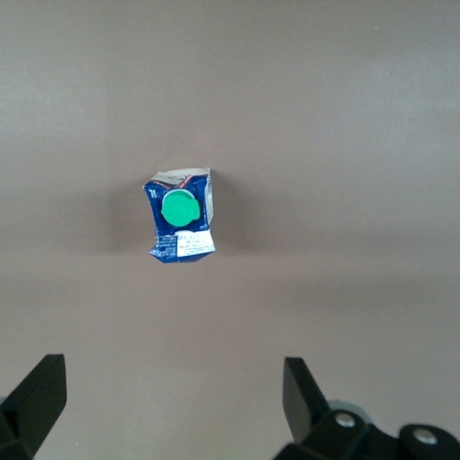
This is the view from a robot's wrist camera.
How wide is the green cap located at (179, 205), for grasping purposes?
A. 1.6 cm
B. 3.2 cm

B. 3.2 cm

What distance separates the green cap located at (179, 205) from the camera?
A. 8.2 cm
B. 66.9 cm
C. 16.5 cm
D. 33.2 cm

D. 33.2 cm

